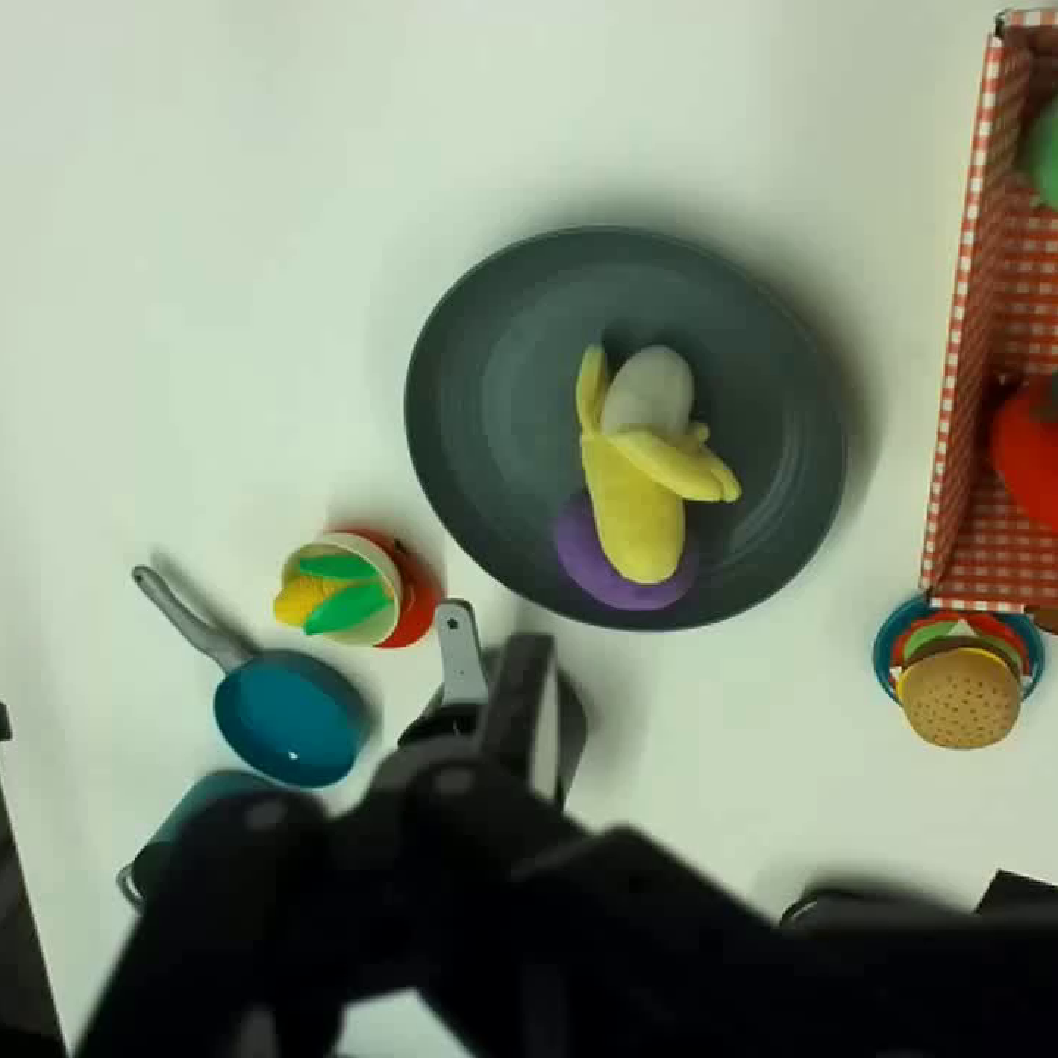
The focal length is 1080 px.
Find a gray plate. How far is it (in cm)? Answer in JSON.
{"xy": [497, 331], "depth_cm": 61.5}
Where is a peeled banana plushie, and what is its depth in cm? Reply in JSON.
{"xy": [637, 492], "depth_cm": 56.1}
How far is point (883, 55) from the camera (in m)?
0.507
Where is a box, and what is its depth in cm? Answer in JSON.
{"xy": [966, 315], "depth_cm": 46.5}
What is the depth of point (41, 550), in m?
0.801
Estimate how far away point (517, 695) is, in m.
0.136
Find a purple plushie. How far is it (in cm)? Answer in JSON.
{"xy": [598, 573], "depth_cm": 61.2}
